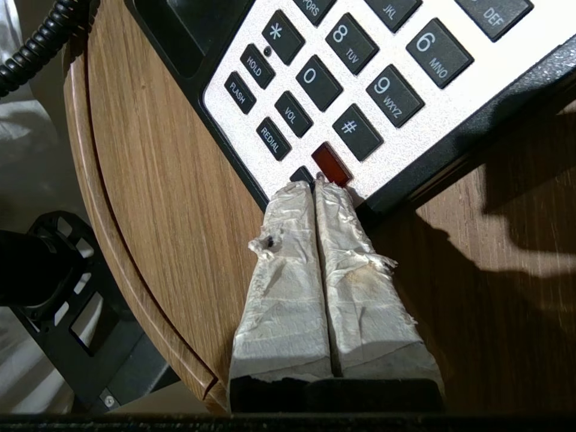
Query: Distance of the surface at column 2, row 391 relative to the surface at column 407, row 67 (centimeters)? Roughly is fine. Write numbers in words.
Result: Eighty-seven centimetres.
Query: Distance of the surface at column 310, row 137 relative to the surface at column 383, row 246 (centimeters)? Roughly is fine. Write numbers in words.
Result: Six centimetres.
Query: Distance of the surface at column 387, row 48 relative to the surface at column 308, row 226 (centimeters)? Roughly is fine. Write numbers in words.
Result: Five centimetres.
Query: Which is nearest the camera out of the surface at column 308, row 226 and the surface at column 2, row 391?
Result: The surface at column 308, row 226.
